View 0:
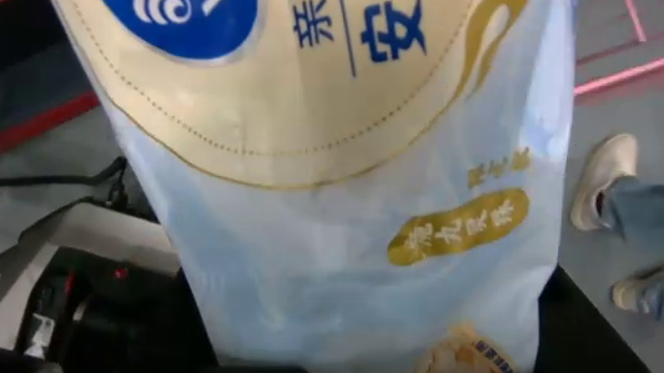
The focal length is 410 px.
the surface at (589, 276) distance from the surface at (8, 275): 142.9 centimetres
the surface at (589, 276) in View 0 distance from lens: 114.9 centimetres
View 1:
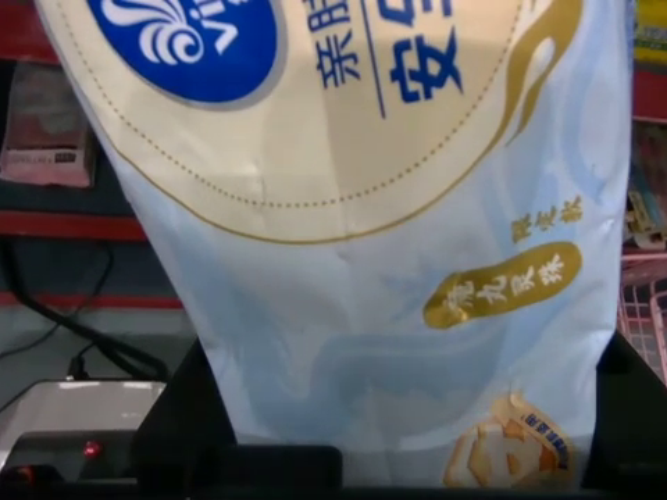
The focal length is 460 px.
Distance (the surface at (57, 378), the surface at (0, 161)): 59.0 centimetres
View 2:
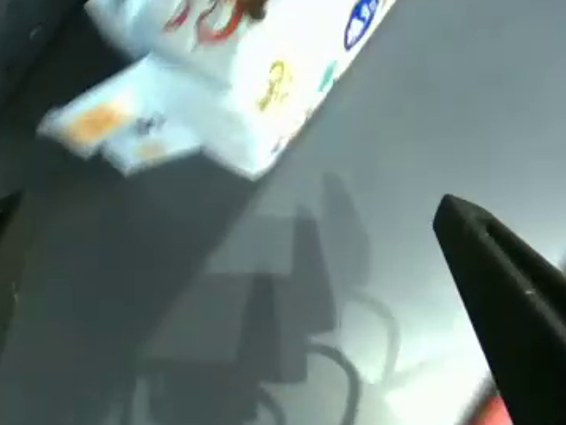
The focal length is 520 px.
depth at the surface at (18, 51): 27.7 centimetres
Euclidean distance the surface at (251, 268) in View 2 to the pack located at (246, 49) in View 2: 11.8 centimetres
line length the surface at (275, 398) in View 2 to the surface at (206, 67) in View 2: 15.4 centimetres
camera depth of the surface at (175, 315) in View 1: 113.4 centimetres
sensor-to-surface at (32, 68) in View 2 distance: 28.9 centimetres
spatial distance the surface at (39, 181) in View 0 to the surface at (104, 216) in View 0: 37.0 centimetres
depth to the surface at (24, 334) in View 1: 108.9 centimetres
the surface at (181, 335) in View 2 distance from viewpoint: 25.4 centimetres
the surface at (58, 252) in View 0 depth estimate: 81.9 centimetres
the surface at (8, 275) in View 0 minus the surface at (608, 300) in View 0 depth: -34.8 centimetres
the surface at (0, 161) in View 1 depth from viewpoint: 68.4 centimetres
